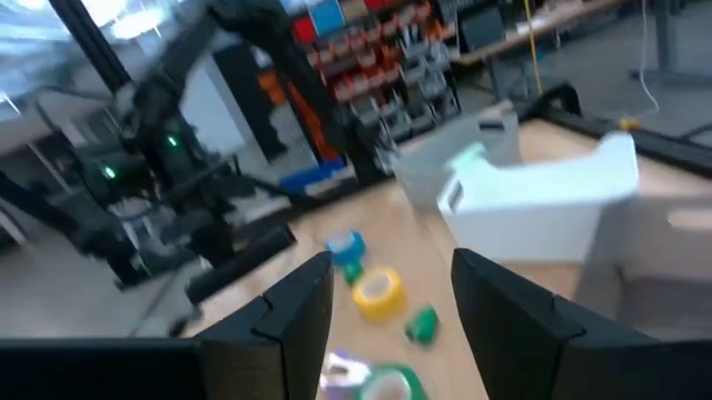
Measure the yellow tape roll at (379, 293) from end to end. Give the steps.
True size ≈ 5.8 cm
Endpoints: (355, 302), (402, 286)
Apparent size = √((402 - 355)² + (302 - 286)²) = 50 px
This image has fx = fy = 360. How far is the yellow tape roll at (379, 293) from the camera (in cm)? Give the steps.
Distance = focal length × true size / apparent size = 360 × 5.8 / 50 = 41.8 cm
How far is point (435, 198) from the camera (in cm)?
54.6
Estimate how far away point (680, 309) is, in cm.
28.6
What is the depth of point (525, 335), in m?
0.067
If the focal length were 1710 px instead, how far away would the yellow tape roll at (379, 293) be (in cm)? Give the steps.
Distance = focal length × true size / apparent size = 1710 × 5.8 / 50 = 198.4 cm
